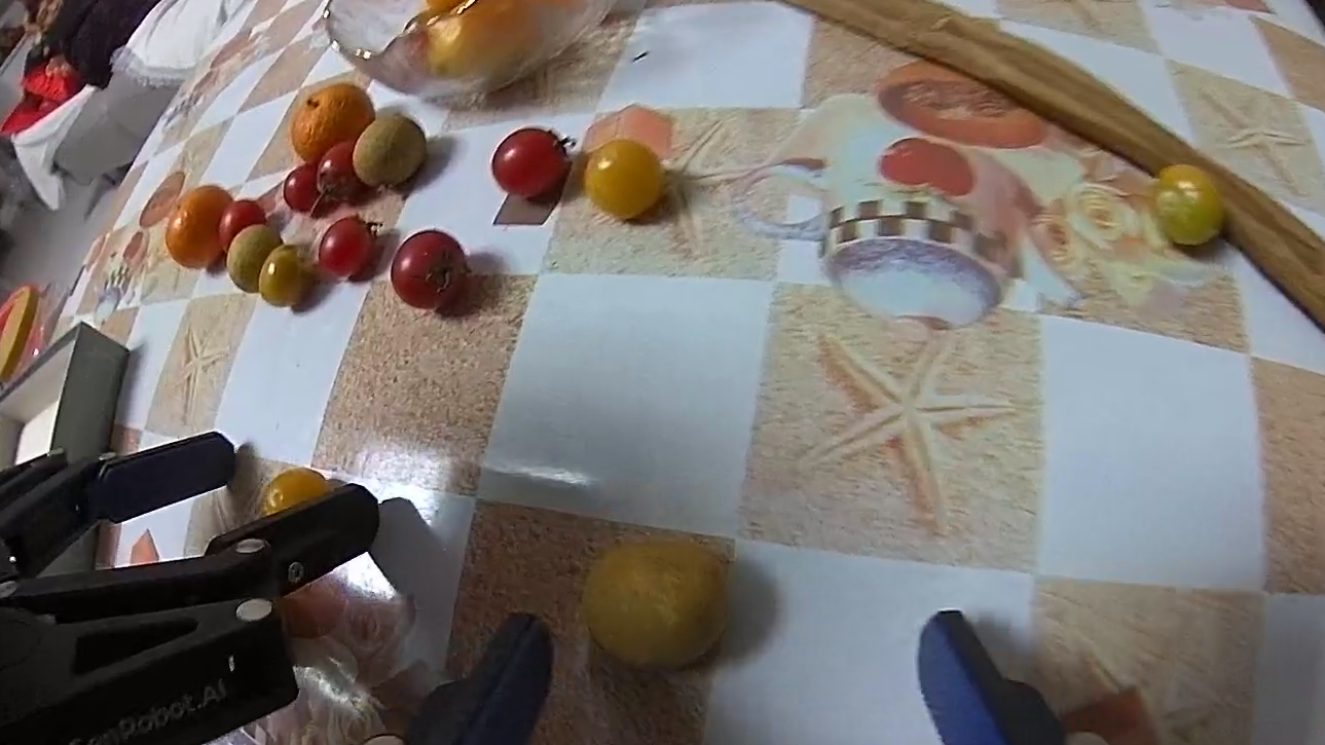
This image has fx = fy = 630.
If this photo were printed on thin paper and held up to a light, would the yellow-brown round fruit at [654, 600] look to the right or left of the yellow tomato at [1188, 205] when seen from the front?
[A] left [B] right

A

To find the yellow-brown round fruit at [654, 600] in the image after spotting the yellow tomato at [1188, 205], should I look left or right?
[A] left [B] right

A

